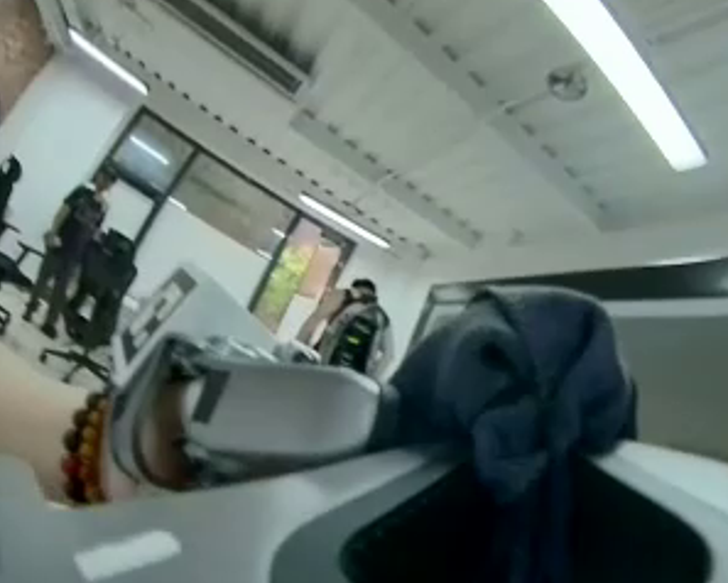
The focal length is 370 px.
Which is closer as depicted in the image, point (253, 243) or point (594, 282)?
point (594, 282)

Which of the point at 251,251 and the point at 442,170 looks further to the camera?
the point at 251,251

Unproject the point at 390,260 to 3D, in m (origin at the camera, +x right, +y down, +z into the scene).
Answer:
(0.382, -0.450, 5.581)

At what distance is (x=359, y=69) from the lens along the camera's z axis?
2603 mm

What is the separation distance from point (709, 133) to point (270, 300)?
5192 millimetres

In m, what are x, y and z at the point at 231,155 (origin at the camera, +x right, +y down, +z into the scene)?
(-1.782, -1.679, 4.890)

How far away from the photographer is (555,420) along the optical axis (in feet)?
0.29

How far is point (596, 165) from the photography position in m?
2.16

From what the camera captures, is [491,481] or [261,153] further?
[261,153]

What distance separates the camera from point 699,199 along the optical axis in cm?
176.7

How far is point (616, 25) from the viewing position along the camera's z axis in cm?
93.0

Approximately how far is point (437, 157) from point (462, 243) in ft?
4.61

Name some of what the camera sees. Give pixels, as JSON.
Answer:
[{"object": "cloth", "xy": [503, 371]}]

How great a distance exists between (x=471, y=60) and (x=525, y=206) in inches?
63.38

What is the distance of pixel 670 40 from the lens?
1063 mm

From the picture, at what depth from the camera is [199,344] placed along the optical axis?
0.566 ft

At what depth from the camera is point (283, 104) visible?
3104mm

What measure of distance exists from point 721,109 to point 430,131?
85.99 inches
